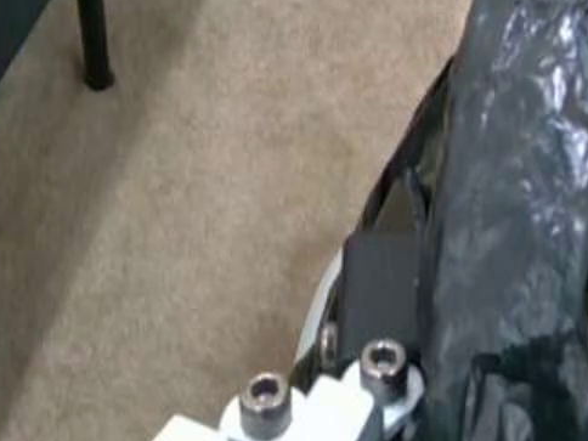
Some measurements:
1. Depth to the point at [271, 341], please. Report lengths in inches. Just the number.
23.0
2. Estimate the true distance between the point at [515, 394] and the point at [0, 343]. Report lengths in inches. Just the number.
21.5
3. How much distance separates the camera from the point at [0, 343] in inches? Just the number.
21.3
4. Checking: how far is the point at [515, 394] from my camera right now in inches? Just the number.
3.0
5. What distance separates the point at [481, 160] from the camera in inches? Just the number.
3.2
